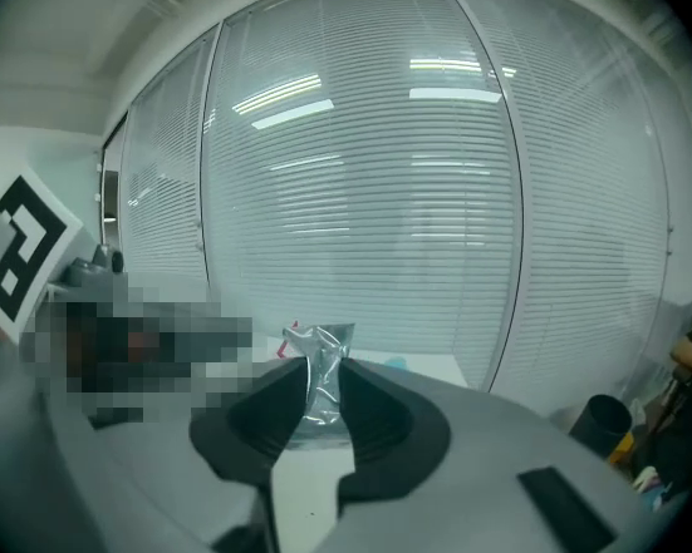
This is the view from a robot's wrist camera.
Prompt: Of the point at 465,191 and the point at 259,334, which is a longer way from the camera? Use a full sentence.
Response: As for the point at 465,191 and the point at 259,334, the farther away is the point at 259,334.

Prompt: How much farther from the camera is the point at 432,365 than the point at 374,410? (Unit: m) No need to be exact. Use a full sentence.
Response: From the viewpoint, the point at 432,365 is farther than the point at 374,410 by approximately 0.39 m.

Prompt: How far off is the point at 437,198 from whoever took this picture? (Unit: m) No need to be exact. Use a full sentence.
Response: The estimated depth of the point at 437,198 from the camera is 0.46 m.

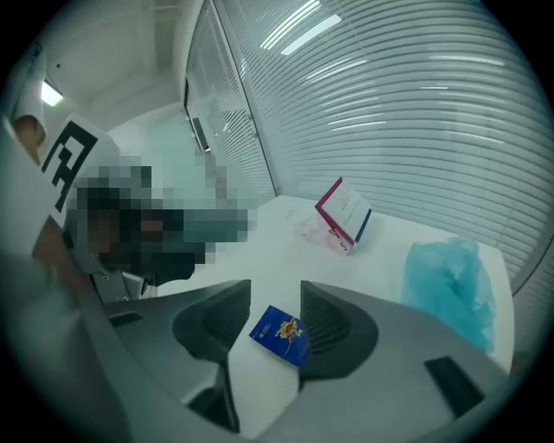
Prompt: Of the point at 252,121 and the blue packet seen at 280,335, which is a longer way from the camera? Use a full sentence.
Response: As for the point at 252,121 and the blue packet seen at 280,335, the farther away is the point at 252,121.

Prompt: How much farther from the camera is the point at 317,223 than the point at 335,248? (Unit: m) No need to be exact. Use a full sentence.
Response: From the viewpoint, the point at 317,223 is farther than the point at 335,248 by approximately 0.08 m.

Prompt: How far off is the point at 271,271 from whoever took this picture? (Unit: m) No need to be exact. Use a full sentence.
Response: The estimated depth of the point at 271,271 from the camera is 0.25 m.

